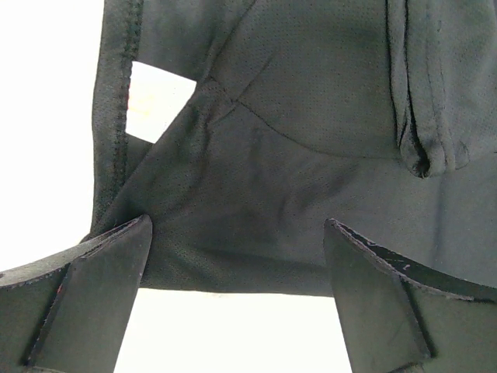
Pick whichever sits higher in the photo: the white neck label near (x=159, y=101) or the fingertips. the white neck label near (x=159, y=101)
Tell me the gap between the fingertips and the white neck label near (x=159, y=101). 2.6 inches
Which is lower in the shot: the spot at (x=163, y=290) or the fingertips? the spot at (x=163, y=290)
